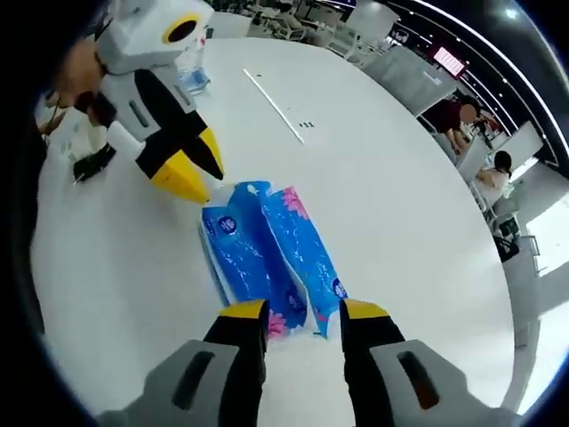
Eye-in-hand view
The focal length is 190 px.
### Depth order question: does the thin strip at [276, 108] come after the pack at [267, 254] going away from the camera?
yes

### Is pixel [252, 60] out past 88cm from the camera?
no

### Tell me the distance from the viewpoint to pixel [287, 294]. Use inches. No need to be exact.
6in

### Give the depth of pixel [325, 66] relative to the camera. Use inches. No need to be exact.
21in

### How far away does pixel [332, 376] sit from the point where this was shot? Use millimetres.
145mm

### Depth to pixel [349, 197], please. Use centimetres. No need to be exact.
26cm

